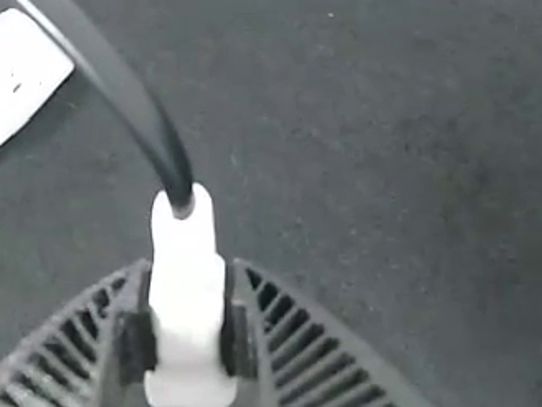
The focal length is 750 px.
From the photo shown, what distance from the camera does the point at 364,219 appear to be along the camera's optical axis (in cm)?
23.5

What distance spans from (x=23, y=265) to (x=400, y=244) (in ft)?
0.44

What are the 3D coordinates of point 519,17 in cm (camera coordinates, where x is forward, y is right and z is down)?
(24.9, 8.1, -6.1)

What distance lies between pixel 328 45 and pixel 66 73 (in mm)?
108

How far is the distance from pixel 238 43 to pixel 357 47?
46 mm

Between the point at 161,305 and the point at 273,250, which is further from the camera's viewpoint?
the point at 273,250

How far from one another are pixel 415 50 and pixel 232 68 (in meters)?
0.07

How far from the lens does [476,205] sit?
8.92 inches

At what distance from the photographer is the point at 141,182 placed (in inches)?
10.51

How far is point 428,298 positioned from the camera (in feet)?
0.72

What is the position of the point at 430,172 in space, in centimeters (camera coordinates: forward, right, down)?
(23.5, 4.9, -1.0)

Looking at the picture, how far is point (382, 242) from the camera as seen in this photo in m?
0.23

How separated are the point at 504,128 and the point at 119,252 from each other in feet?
0.43

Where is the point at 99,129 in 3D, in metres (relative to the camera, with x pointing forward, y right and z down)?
(0.283, -0.065, -0.028)

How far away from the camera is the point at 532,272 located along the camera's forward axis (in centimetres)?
21.4

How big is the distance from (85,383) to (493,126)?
0.17 m

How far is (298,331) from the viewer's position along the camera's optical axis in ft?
0.37

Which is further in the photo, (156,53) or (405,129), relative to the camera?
(156,53)

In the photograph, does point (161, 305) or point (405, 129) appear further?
point (405, 129)

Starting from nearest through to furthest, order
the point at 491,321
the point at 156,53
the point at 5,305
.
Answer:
1. the point at 491,321
2. the point at 5,305
3. the point at 156,53

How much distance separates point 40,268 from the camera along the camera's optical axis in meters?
0.27

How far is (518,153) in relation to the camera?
0.752 feet

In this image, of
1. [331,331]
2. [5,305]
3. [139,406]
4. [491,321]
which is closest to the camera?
[331,331]
